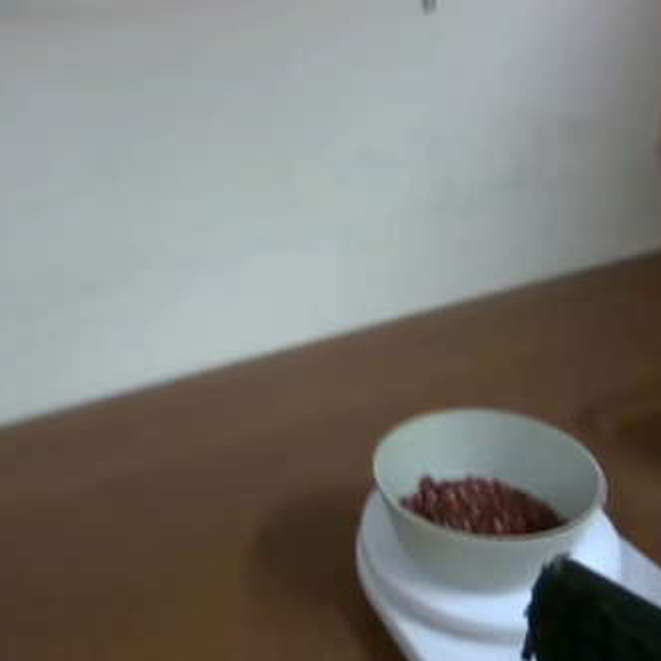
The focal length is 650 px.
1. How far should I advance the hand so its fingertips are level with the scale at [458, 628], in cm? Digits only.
16.6
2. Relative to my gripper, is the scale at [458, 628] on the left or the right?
right
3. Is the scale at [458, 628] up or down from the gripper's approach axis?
down
